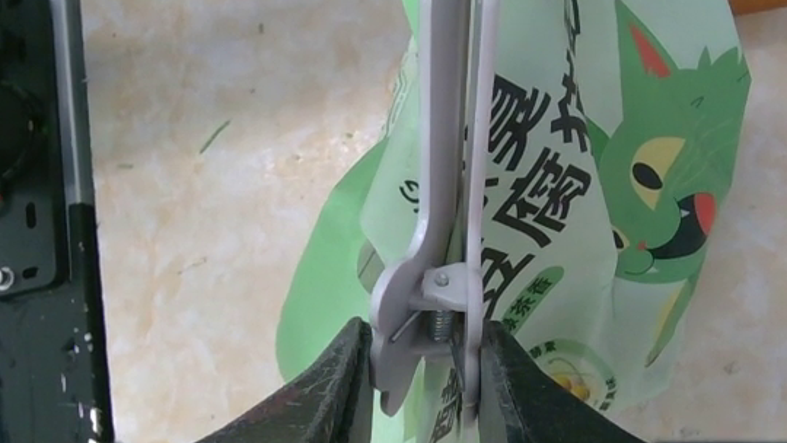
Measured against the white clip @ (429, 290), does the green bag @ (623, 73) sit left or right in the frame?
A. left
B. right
B.
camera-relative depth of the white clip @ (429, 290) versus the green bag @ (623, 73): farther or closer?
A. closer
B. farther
A.
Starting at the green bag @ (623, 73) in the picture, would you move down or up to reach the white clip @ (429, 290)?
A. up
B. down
B.
